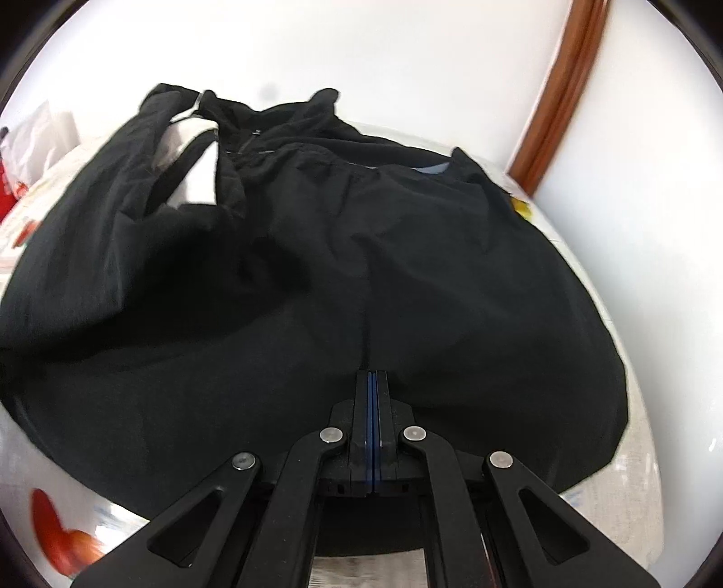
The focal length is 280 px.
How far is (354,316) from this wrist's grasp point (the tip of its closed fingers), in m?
0.034

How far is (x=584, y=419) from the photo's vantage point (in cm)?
11.6

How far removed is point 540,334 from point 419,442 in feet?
0.393

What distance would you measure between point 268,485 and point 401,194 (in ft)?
0.674

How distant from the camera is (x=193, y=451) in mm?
85

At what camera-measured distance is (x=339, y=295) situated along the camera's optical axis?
0.142 metres

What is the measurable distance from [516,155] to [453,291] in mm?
465

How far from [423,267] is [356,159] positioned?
16.3 centimetres

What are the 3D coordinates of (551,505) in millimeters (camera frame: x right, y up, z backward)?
(43, -46, -41)

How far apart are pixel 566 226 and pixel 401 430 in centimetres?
49.1

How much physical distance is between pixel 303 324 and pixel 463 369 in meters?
0.081

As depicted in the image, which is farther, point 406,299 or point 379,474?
point 406,299

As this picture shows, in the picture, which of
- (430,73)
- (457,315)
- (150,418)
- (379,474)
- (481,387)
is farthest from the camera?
(430,73)

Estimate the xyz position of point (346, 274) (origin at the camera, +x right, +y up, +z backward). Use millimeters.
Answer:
(-11, 18, -149)

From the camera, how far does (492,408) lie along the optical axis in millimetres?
118

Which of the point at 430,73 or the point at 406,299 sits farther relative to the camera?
the point at 430,73

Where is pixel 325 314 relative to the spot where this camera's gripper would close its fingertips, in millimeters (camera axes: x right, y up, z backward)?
(-21, 33, -7)

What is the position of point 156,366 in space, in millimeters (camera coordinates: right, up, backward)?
(-99, -27, -101)

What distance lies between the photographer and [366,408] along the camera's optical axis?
0.088 metres

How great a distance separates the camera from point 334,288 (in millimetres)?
143

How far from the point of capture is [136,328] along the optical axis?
10.4 cm

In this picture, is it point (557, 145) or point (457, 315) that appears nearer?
point (457, 315)

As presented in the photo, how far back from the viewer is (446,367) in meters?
0.129

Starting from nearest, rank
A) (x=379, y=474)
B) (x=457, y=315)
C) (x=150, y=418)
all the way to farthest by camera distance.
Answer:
(x=379, y=474) < (x=150, y=418) < (x=457, y=315)

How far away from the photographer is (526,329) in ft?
0.480

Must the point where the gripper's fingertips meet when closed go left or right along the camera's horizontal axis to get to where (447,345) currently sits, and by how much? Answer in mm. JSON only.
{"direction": "right", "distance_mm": 39}

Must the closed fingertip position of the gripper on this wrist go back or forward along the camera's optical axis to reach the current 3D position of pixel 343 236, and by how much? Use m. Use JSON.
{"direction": "forward", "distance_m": 0.038}
